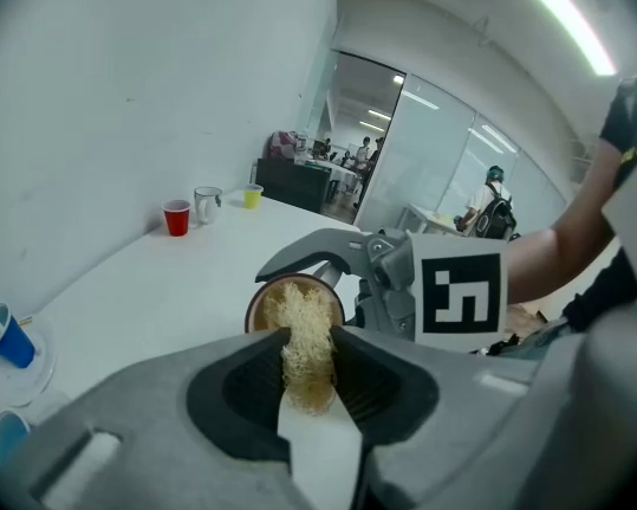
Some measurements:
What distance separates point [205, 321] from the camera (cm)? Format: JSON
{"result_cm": 25.6}

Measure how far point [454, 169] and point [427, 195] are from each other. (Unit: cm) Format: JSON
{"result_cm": 56.1}

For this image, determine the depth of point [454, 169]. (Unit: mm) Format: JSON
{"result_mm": 2069}

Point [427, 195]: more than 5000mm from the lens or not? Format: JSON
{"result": false}

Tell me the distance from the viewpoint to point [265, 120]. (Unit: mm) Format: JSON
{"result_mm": 767}

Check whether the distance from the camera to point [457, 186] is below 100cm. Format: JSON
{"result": false}

